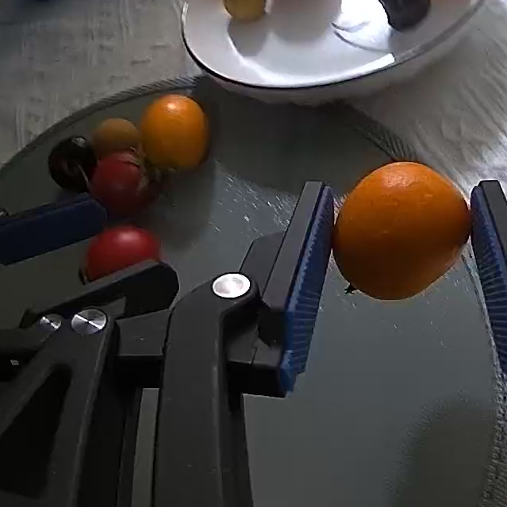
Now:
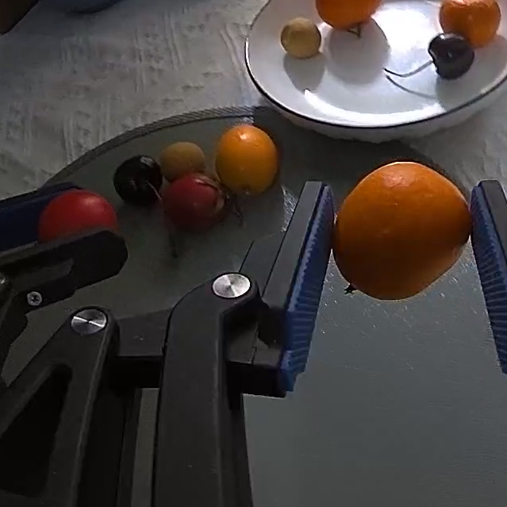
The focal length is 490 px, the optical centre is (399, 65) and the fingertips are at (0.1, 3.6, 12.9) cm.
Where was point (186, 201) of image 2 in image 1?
[110, 182]
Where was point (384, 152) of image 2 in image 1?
[326, 116]
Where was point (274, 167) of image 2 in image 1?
[205, 139]
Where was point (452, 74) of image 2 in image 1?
[405, 24]
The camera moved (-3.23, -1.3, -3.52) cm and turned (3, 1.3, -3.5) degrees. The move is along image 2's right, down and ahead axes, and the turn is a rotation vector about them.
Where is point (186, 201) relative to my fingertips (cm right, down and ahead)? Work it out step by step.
Same point in image 1: (110, 182)
Lens distortion: too large to triangulate
Depth by eye ≈ 21.1 cm
Right of the camera ≈ -10.1 cm
Down from the camera ≈ 6.5 cm
From the fingertips = (right, down, depth) − fingertips = (-10.1, 6.5, 21.1) − (0.1, 3.6, 12.9) = (-10.2, 2.9, 8.2) cm
Is that point where the fingertips would close? no
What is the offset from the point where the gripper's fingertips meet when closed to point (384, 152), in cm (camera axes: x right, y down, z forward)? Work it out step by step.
Same point in image 1: (326, 116)
Lens distortion: small
Without the rotation = (326, 116) rotated by (-3, -1.3, 3.5) degrees = (310, 137)
Disparity in x = 310 − 384 = -74 px
Pixels from centre = 310 − 399 = -89 px
Depth = (focal length × move right − pixels from centre × move ahead) ÷ disparity = (490 × (-3.23) − (-89) × (-3.52)) ÷ (-74) = (-1582.7 − 313.28) ÷ (-74) = -1895.98 ÷ (-74) = 25.6 cm
Right of the camera = (x − centre x) × depth ÷ focal length = (384 − 399) × 25.6 ÷ 490 = -0.8 cm
Down from the camera = (y − centre y) × depth ÷ focal length = (152 − 65) × 25.6 ÷ 490 = 4.5 cm
From the fingertips = (right, down, depth) − fingertips = (-0.8, 4.5, 25.6) − (0.1, 3.6, 12.9) = (-0.9, 0.9, 12.7) cm
Is that point where the fingertips would close? no
